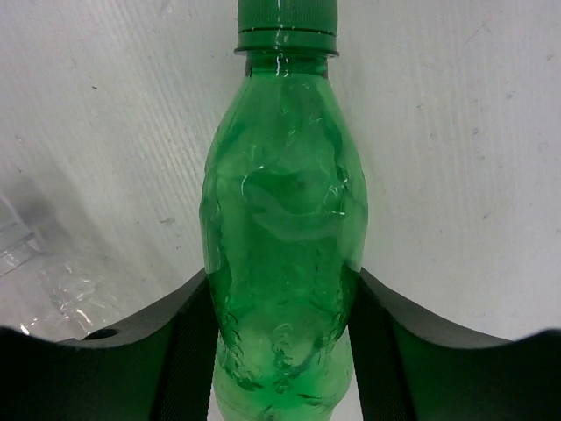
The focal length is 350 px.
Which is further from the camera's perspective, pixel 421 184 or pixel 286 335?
pixel 421 184

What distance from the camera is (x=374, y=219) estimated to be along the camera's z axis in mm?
169

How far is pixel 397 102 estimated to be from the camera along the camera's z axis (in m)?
0.150

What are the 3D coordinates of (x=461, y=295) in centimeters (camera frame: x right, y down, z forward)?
(9.5, 4.3, 18.7)

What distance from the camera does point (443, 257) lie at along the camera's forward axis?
0.585 ft

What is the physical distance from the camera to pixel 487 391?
4.7 cm

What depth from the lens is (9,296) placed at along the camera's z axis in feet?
0.577

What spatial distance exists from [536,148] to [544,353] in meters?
0.158

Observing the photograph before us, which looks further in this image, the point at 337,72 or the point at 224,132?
the point at 337,72

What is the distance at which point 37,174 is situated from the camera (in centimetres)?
15.4

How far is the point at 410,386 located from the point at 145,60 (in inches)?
5.77

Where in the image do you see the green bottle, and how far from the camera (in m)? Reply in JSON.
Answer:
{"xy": [282, 228], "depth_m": 0.100}

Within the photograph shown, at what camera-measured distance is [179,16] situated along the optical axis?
0.135 metres

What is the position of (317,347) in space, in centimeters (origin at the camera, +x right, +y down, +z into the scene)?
(1.0, 4.4, 11.6)

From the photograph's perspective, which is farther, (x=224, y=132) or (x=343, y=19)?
(x=343, y=19)

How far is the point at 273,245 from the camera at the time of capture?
0.102 metres

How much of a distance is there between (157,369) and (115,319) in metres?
0.135

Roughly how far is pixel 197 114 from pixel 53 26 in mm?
63
